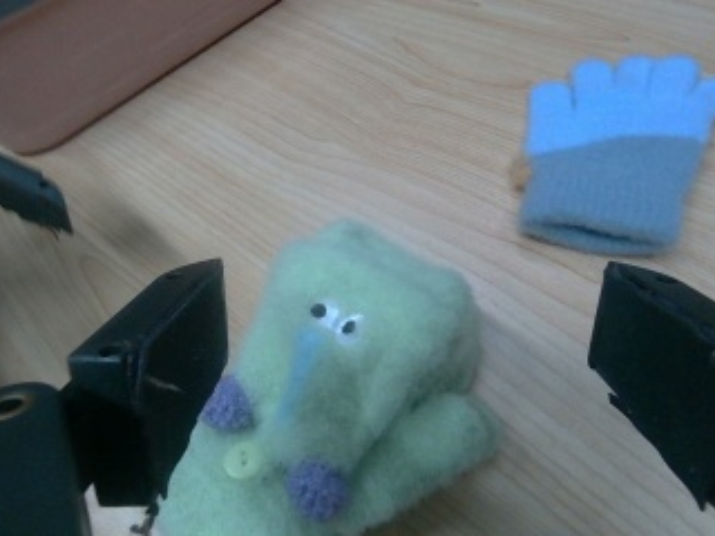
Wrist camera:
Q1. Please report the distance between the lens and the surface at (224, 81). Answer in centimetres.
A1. About 31.5 centimetres from the camera.

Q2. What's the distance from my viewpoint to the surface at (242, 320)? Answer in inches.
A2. Somewhere near 8.1 inches.

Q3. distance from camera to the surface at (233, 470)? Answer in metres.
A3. 0.134 metres or so.

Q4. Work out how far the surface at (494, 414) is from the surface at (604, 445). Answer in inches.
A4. approx 1.4 inches

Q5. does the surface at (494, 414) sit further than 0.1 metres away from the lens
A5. yes

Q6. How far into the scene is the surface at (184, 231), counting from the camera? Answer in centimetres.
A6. Roughly 24.2 centimetres from the viewpoint.

